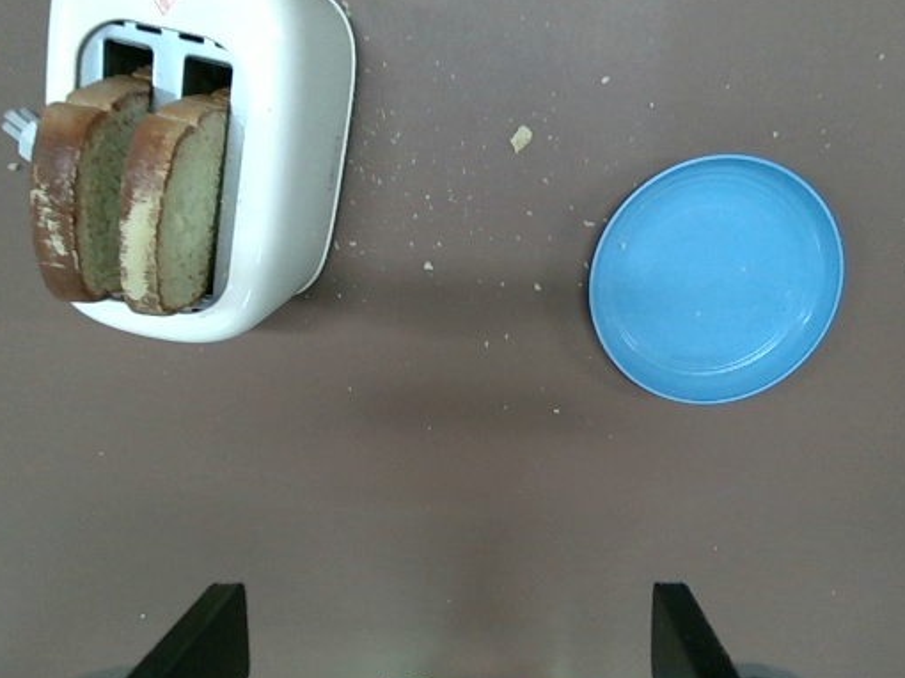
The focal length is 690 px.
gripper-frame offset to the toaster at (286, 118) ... left by 103 mm, then up by 162 mm, then forward by 219 mm
